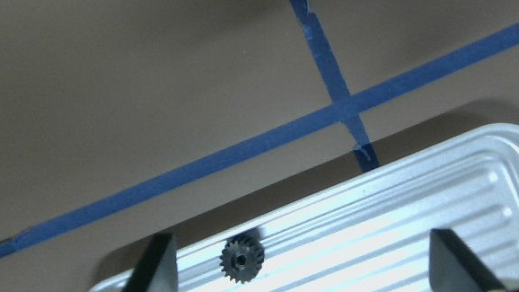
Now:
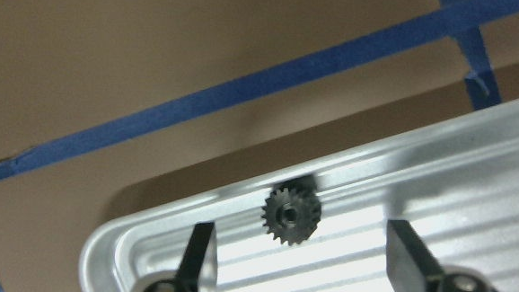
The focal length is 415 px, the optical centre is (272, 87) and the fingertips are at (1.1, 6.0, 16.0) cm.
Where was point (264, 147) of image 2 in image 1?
[217, 211]
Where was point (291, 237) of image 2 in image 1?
[243, 277]
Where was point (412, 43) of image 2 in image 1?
[316, 128]
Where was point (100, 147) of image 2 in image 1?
[88, 223]
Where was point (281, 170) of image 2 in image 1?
[233, 227]
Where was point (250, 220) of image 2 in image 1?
[211, 268]
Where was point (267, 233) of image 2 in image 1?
[224, 276]
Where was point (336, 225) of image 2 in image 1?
[276, 264]
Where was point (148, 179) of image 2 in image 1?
[129, 244]
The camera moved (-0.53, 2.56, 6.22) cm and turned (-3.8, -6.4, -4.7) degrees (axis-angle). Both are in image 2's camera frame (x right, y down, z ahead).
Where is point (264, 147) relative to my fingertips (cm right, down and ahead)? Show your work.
Same point in image 1: (217, 211)
Lens distortion: small
With the camera's turn undone = (217, 211) rotated by (3.8, 6.4, 4.7) degrees = (256, 178)
Disparity in y = 178 − 147 = 31 px
Pixels from centre = 178 − 87 = 91 px
Depth = (focal length × move down − pixels from centre × move ahead) / disparity = (415 × 2.56 − 91 × 6.22) / 31 = (1062.4 − 566.02) / 31 = 496.38 / 31 = 16.0 cm
Right of the camera = (x − centre x) × depth / focal length = (264 − 272) × 16.0 / 415 = -0.3 cm
Down from the camera = (y − centre y) × depth / focal length = (147 − 87) × 16.0 / 415 = 2.3 cm
From the fingertips = (right, down, depth) − fingertips = (-0.3, 2.3, 16.0) − (1.1, 6.0, 16.0) = (-1.4, -3.7, 0.0) cm
Is that point where the fingertips would close? no
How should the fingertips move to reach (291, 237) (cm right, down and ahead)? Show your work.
Same point in image 1: (243, 277)
Lens distortion: small
With the camera's turn undone = (243, 277) rotated by (3.8, 6.4, 4.7) degrees = (276, 243)
Disparity in x = 276 − 291 = -15 px
Pixels from centre = 276 − 272 = 4 px
Depth = (focal length × move right − pixels from centre × move ahead) / disparity = (415 × (-0.53) − 4 × 6.22) / (-15) = (-219.95 − 24.88) / (-15) = -244.83 / (-15) = 16.3 cm
Right of the camera = (x − centre x) × depth / focal length = (291 − 272) × 16.3 / 415 = 0.7 cm
Down from the camera = (y − centre y) × depth / focal length = (237 − 87) × 16.3 / 415 = 5.9 cm
From the fingertips = (right, down, depth) − fingertips = (0.7, 5.9, 16.3) − (1.1, 6.0, 16.0) = (-0.4, -0.1, 0.3) cm
Is that point where the fingertips would close? yes
